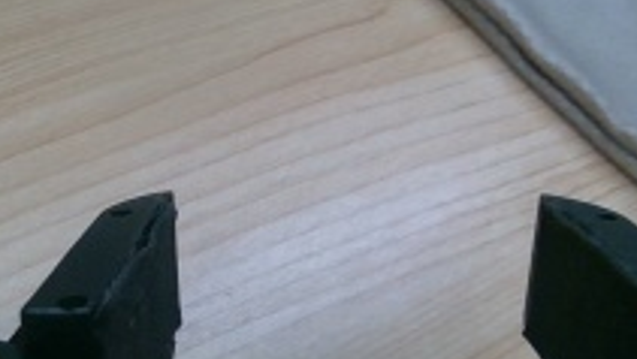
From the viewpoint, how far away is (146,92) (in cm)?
16.9

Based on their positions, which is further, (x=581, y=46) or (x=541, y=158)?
(x=581, y=46)

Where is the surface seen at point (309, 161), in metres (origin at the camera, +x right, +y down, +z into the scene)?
(-0.002, -0.004, 0.163)

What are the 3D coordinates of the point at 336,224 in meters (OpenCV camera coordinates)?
(0.004, 0.011, 0.153)

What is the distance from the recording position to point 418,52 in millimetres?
195

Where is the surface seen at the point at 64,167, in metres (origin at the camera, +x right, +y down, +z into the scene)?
(-0.059, -0.003, 0.151)

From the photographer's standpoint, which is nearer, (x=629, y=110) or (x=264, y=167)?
(x=264, y=167)

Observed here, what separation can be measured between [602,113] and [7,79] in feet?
0.513

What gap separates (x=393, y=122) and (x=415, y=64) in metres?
0.025

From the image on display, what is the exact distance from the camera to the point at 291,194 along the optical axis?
0.156 meters

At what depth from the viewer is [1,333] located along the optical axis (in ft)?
0.409

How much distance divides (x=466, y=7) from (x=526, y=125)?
46mm

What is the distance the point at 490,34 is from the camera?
0.201 meters

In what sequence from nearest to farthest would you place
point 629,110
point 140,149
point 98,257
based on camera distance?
1. point 98,257
2. point 140,149
3. point 629,110

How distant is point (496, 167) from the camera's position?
0.172 metres

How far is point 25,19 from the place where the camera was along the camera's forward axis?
179mm

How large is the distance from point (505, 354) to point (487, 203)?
0.040 m

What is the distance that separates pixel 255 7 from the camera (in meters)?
0.196

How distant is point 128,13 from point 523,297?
0.428 ft

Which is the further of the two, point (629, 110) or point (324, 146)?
point (629, 110)

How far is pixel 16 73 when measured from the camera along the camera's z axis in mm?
166

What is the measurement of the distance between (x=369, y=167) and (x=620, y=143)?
69 mm

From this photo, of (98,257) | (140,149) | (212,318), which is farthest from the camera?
(140,149)
